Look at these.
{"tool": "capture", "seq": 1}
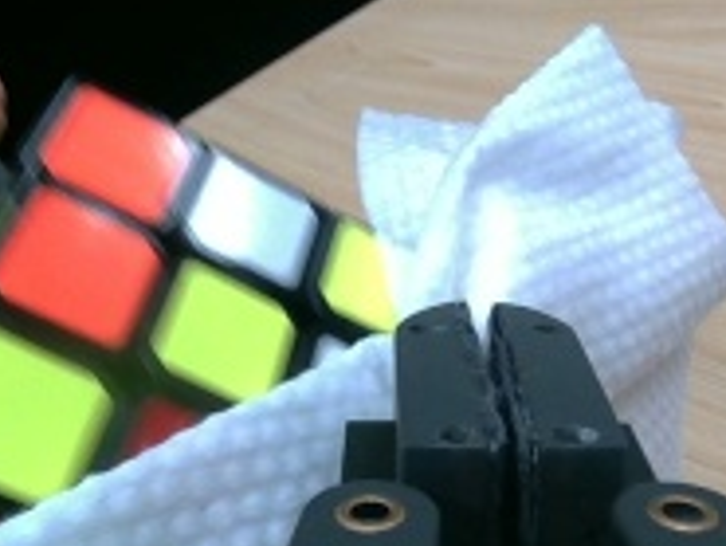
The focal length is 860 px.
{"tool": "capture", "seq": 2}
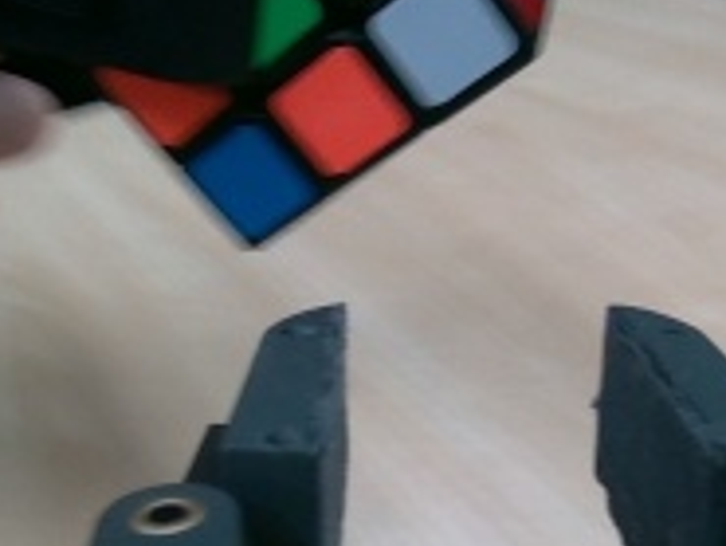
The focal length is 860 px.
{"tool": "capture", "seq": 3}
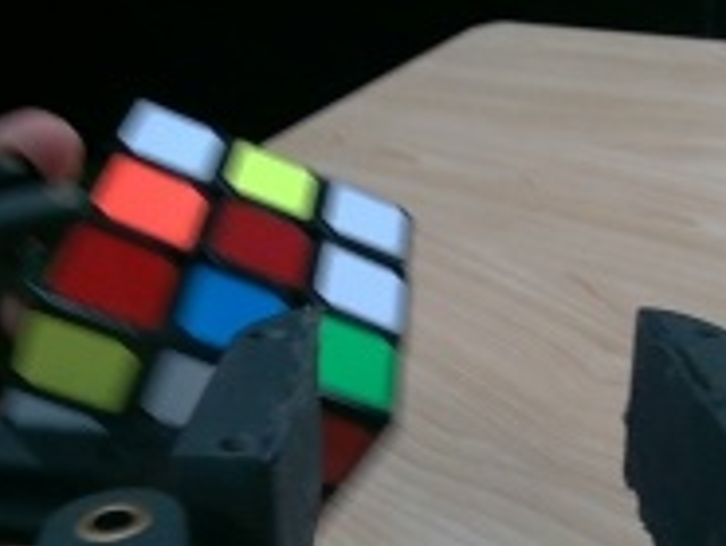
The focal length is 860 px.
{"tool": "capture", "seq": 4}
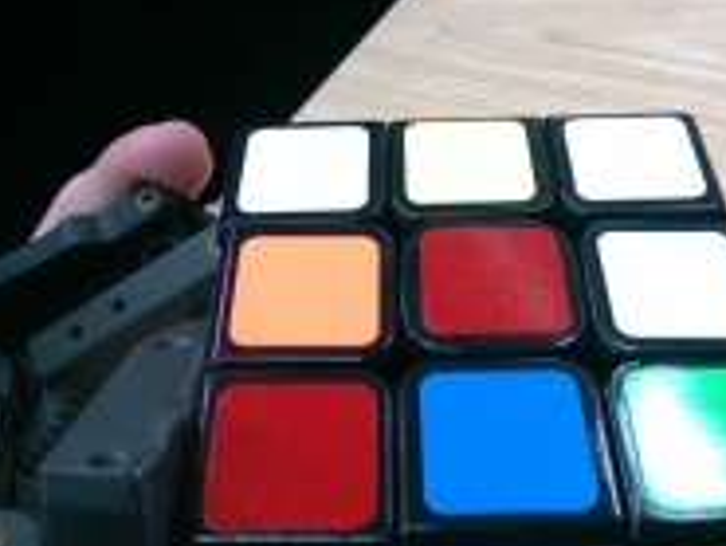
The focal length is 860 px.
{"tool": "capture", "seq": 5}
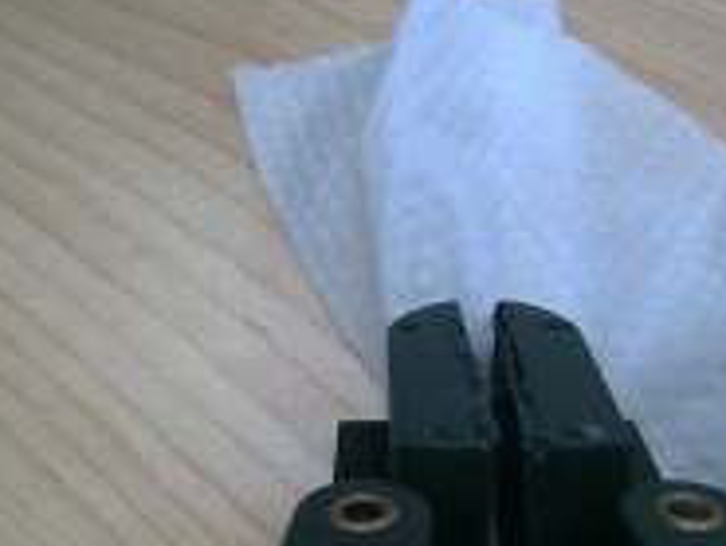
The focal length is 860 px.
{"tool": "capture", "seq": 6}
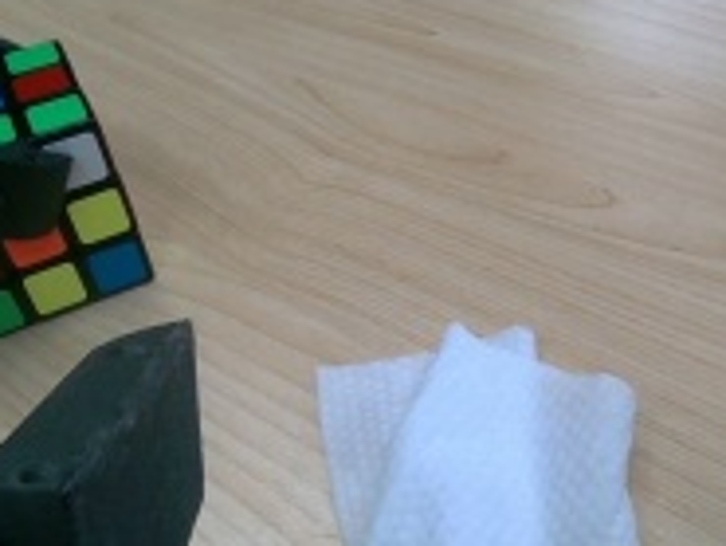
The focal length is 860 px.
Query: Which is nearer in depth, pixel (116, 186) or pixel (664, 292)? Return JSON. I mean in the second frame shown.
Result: {"result": "pixel (664, 292)"}
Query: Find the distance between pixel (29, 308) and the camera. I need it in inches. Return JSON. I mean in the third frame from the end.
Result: {"result_in": 6.8}
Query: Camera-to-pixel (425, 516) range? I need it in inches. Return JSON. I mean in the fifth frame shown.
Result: {"result_in": 2.7}
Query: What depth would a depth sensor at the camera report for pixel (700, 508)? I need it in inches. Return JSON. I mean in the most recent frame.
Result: {"result_in": 7.3}
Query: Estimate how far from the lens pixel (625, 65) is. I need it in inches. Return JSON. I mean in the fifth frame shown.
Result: {"result_in": 5.9}
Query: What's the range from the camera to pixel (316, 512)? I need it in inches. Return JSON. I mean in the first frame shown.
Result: {"result_in": 2.6}
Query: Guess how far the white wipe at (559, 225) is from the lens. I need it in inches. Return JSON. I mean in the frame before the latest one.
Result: {"result_in": 4.5}
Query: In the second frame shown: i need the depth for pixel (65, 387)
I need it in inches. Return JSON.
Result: {"result_in": 10.7}
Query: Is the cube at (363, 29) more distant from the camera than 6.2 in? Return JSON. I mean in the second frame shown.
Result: {"result": false}
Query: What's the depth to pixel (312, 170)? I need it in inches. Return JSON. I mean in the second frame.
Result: {"result_in": 4.9}
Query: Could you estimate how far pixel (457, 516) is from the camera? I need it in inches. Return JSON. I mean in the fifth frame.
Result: {"result_in": 3.0}
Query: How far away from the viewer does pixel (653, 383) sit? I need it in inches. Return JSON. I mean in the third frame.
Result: {"result_in": 3.6}
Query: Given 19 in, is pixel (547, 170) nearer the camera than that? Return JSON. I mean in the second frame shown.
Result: {"result": true}
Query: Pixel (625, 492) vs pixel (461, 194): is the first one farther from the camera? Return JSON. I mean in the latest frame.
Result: {"result": false}
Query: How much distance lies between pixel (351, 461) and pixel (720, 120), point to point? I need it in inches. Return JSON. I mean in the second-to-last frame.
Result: {"result_in": 3.7}
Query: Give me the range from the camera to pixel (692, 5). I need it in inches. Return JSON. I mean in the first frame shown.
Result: {"result_in": 17.0}
